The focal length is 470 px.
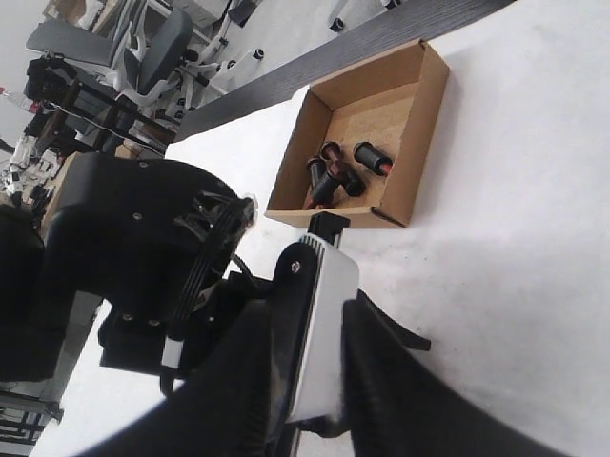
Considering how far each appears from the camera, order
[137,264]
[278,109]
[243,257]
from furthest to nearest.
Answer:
1. [278,109]
2. [243,257]
3. [137,264]

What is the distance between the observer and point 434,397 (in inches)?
2.97

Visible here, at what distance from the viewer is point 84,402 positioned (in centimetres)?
72.0

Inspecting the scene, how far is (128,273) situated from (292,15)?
8.534 ft

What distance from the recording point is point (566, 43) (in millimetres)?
322

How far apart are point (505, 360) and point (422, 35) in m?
0.31

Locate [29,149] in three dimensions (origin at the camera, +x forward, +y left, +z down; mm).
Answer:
(1879, 1109, -231)

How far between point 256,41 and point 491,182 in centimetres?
272.4

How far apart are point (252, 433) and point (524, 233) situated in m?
0.25

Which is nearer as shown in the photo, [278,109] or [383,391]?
[383,391]

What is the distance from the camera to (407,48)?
1.286ft

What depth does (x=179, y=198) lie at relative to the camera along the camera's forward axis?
0.685 ft

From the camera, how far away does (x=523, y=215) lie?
0.29 metres

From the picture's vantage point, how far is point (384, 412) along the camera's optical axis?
7.3 cm

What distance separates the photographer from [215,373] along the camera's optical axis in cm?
8.2

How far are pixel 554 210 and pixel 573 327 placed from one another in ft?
0.23

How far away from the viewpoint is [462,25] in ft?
1.36

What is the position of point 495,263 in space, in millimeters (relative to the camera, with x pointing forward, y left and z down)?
(296, -119, 36)

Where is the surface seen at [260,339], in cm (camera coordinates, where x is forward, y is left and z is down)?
(9.7, 0.9, 2.7)

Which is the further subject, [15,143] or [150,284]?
[15,143]

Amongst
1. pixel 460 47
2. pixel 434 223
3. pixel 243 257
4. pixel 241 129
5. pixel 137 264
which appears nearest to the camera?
pixel 137 264

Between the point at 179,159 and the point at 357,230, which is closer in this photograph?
the point at 357,230

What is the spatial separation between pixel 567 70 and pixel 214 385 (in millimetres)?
325
